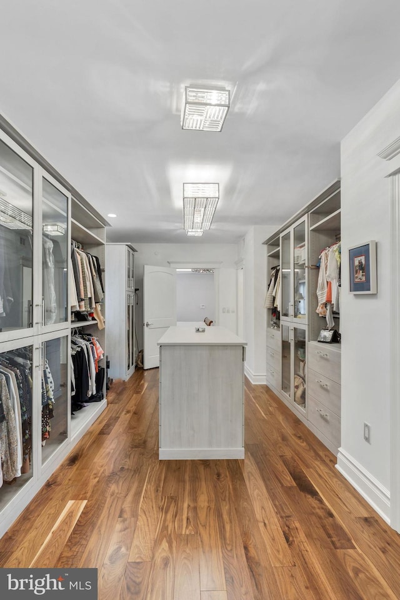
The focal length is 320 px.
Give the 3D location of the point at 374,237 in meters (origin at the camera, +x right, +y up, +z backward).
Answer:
(1.06, 0.38, -1.98)

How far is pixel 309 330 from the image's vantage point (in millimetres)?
3193

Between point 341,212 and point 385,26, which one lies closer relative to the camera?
point 385,26

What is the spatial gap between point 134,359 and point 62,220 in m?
3.82

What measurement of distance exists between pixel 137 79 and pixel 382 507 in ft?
9.06

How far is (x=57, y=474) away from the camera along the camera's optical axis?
2.29 m

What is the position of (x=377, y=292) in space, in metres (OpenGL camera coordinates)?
(1.06, 0.04, -1.94)

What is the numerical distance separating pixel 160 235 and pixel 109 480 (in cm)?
444

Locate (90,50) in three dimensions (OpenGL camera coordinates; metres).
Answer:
(-0.53, 1.22, -1.58)

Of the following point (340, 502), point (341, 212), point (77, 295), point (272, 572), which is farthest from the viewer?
point (77, 295)

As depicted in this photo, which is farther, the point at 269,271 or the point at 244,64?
the point at 269,271

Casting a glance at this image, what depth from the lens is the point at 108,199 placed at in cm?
388

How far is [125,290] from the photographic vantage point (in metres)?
5.27

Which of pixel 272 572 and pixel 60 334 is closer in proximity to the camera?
pixel 272 572

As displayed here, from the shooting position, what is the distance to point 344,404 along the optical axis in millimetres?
2332

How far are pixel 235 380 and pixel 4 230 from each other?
1.85 m

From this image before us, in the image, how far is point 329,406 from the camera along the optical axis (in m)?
2.70

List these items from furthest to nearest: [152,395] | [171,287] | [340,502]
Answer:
[171,287] → [152,395] → [340,502]

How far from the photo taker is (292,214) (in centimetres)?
452

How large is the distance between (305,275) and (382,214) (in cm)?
145

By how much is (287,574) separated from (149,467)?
1.22 metres

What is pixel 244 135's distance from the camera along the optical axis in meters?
2.39

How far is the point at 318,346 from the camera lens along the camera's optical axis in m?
2.94
